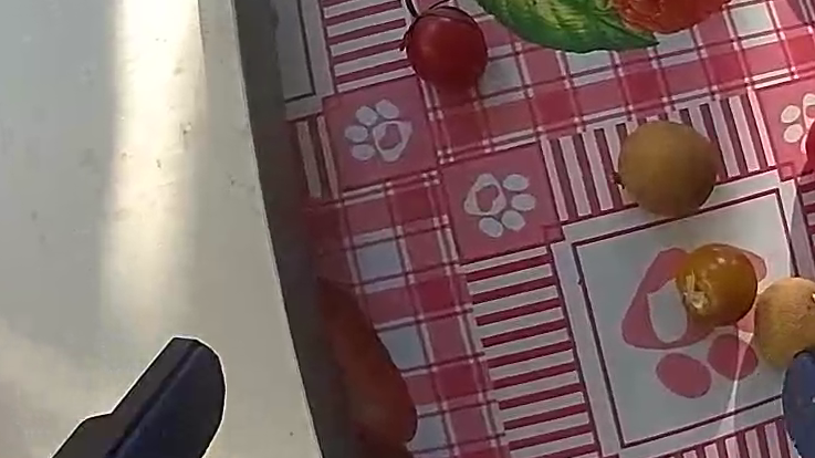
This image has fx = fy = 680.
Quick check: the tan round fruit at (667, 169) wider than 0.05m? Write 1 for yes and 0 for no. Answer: 0
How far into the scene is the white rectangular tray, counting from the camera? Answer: 0.194m
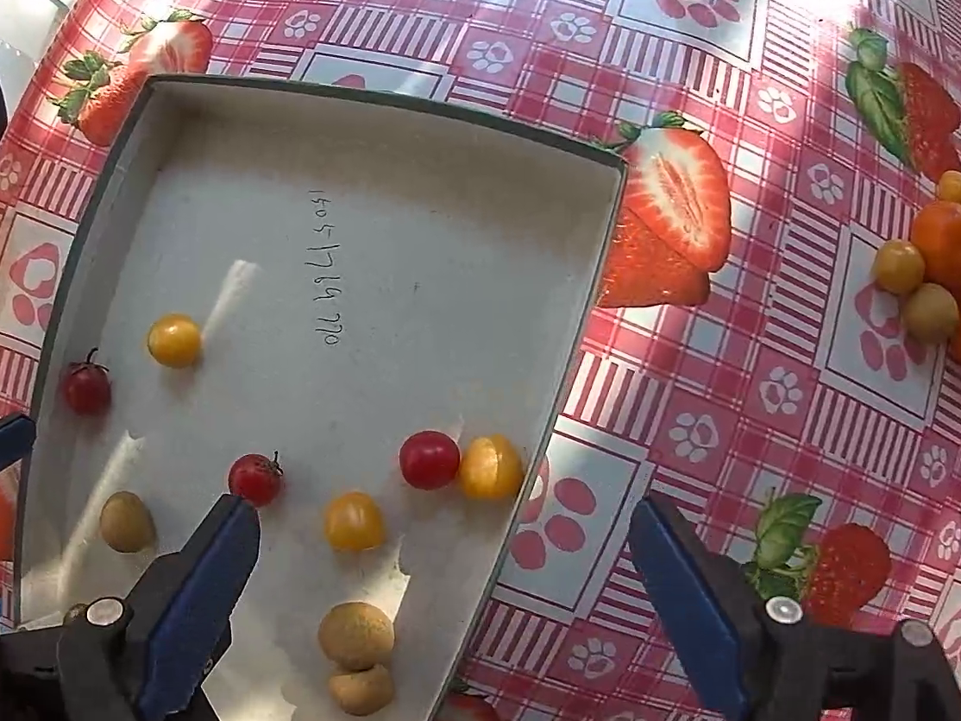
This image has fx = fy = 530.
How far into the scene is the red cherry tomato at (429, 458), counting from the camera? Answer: 0.176m
